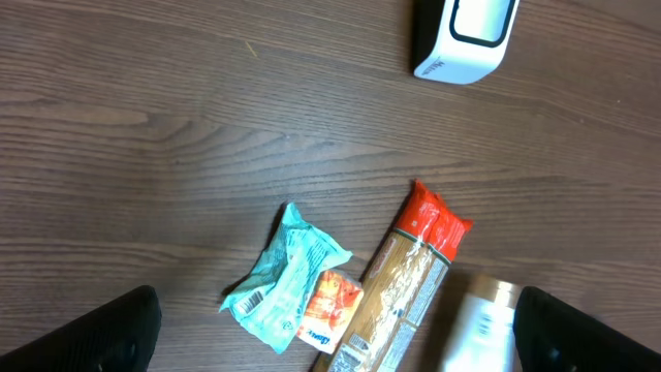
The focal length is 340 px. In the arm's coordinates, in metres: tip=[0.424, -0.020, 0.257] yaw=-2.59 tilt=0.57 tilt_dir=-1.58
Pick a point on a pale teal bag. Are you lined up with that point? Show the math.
Pale teal bag: pixel (266, 301)
Going straight down, the gripper lands at: (248, 223)
Error right in the image ≈ 0.016 m
Error up in the image ≈ -0.073 m
Image right, in the arm's axes = (cos(yaw), sin(yaw)) = (cos(-2.59), sin(-2.59)) = (-0.852, -0.524)
Image up, in the arm's axes = (-sin(yaw), cos(yaw)) = (0.524, -0.852)
Move = error right · image right + error up · image up = 0.016 · (-0.852, -0.524) + (-0.073) · (0.524, -0.852) = (-0.052, 0.054) m
New position = tip + move = (0.424, -0.020) + (-0.052, 0.054) = (0.372, 0.034) m
Length of the move = √((-0.052)² + 0.054²) = 0.075 m
Lined up (within 0.02 m)? 0.075 ≥ 0.02, so no
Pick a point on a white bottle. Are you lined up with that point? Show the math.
White bottle: pixel (478, 351)
Going straight down, the gripper lands at: (248, 223)
Error right in the image ≈ 0.244 m
Error up in the image ≈ -0.141 m
Image right, in the arm's axes = (cos(yaw), sin(yaw)) = (cos(-2.59), sin(-2.59)) = (-0.852, -0.524)
Image up, in the arm's axes = (-sin(yaw), cos(yaw)) = (0.524, -0.852)
Move = error right · image right + error up · image up = 0.244 · (-0.852, -0.524) + (-0.141) · (0.524, -0.852) = (-0.282, -0.008) m
New position = tip + move = (0.424, -0.020) + (-0.282, -0.008) = (0.142, -0.028) m
Length of the move = √((-0.282)² + (-0.008)²) = 0.282 m
Lined up (within 0.02 m)? 0.282 ≥ 0.02, so no
